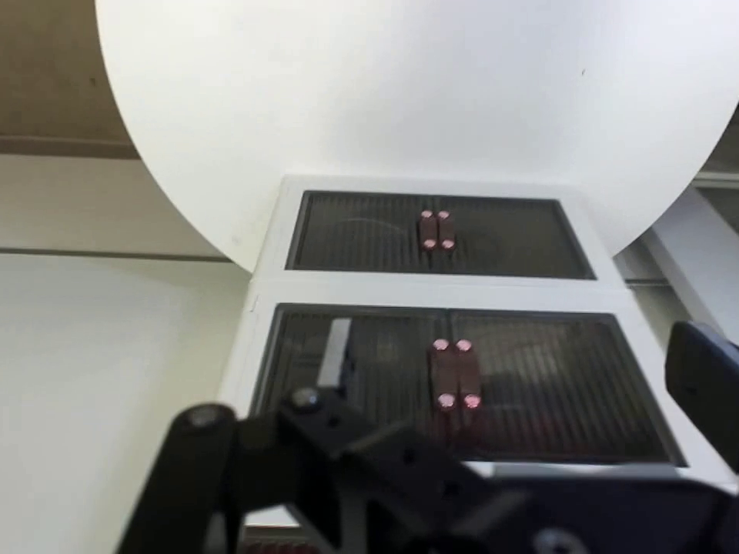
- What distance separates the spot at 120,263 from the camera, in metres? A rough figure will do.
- 1.17 metres.
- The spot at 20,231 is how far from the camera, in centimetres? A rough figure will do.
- 126 centimetres.
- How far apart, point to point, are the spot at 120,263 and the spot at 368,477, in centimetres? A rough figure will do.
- 119 centimetres.
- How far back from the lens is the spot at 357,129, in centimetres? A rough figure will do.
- 86 centimetres.
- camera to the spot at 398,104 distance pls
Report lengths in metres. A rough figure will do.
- 0.84 metres.
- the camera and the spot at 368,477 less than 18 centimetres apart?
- Yes.
